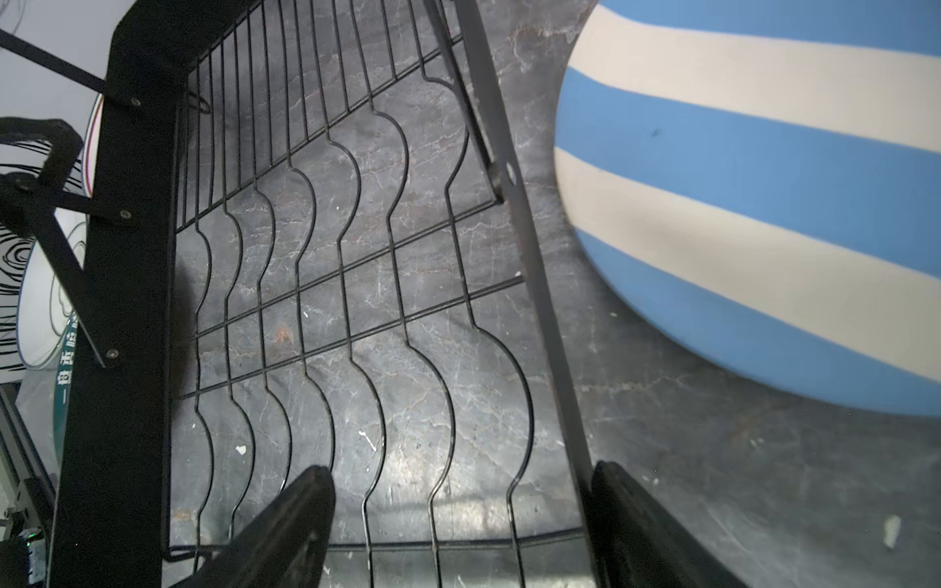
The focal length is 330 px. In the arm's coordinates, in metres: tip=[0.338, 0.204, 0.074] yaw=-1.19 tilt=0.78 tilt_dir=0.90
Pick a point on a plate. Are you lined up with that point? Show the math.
Plate: pixel (750, 121)
Going straight down, the gripper lands at: (524, 438)
Offset right in the image ~ 0.095 m
Offset up in the image ~ 0.118 m
Image right, in the arm's axes = (cos(yaw), sin(yaw)) = (cos(-1.19), sin(-1.19)) = (0.372, -0.928)
Image up, in the arm's axes = (-sin(yaw), cos(yaw)) = (0.928, 0.372)
Move = offset right * image right + offset up * image up = 0.095 * (0.372, -0.928) + 0.118 * (0.928, 0.372) = (0.145, -0.044) m
Goal = tip + move = (0.338, 0.204) + (0.145, -0.044) = (0.483, 0.160) m
Distance to move = sqrt(0.145**2 + (-0.044)**2) = 0.152 m
Lined up (within 0.02 m)? 0.152 >= 0.02, so no
